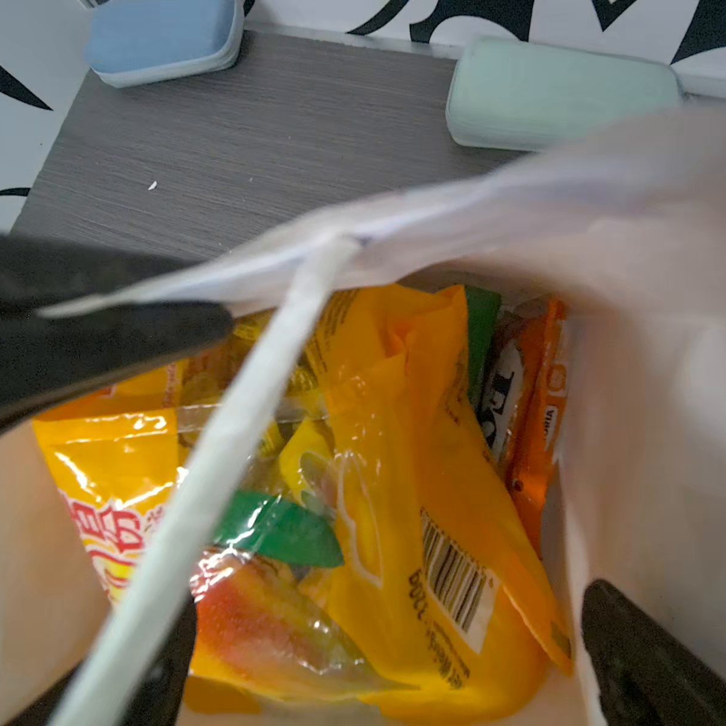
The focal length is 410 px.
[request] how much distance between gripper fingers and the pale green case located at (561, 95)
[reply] Approx. 35.2 cm.
